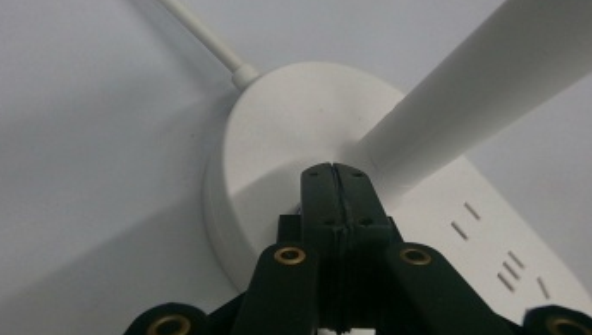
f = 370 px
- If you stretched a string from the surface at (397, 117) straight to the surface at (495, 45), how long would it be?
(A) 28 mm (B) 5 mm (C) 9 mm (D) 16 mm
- (A)
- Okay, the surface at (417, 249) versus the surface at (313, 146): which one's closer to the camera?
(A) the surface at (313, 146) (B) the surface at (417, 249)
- (B)
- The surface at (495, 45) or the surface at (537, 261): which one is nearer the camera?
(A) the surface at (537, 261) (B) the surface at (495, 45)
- (B)
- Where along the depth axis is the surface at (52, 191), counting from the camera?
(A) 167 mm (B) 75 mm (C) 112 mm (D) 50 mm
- (C)
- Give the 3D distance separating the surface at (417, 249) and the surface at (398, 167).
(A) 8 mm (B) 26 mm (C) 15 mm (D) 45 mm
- (B)
